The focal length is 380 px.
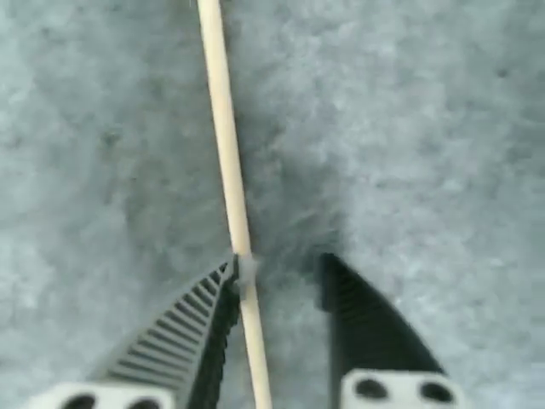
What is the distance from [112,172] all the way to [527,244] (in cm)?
12.7

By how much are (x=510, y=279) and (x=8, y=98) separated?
164 millimetres

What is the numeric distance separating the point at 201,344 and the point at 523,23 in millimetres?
116

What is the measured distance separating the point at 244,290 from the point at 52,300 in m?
0.067

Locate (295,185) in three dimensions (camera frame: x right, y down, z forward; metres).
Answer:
(0.007, -0.006, 0.116)

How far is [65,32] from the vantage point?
111 mm

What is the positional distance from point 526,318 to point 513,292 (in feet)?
0.034

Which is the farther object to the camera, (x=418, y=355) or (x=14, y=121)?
(x=14, y=121)

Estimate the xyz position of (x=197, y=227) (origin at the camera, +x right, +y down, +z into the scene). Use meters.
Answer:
(-0.024, 0.007, 0.122)

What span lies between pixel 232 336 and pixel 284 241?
0.039 metres

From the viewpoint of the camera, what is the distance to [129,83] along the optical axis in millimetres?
113

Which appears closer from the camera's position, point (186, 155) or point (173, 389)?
point (173, 389)

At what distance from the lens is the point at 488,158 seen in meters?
0.109

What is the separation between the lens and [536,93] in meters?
0.105

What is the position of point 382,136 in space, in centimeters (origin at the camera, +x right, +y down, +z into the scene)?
(3.2, -2.0, 11.0)

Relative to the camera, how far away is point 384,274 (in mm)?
121

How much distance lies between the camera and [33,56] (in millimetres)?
113

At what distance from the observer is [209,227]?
0.398ft

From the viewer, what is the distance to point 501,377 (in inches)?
5.06

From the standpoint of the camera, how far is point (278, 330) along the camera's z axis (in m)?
0.129
